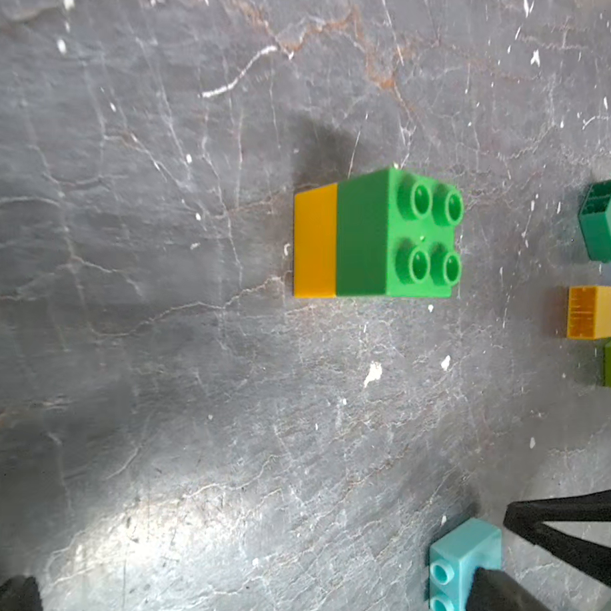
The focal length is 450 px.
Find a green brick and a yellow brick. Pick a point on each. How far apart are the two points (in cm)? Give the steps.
Green brick: at (401, 212), depth ≈ 11.8 cm
Yellow brick: at (312, 204), depth ≈ 14.0 cm
Difference across the image ≈ 2.2 cm
Depth difference = 14.0 - 11.8 = 2.2 cm
Straight-line distance = √(difference across the image² + depth difference²) = √(2.2² + 2.2²) = 3.1 cm
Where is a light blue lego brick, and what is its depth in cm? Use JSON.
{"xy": [468, 550], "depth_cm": 20.4}
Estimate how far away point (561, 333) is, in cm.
28.7
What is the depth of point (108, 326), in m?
0.113
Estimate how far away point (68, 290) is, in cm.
10.7
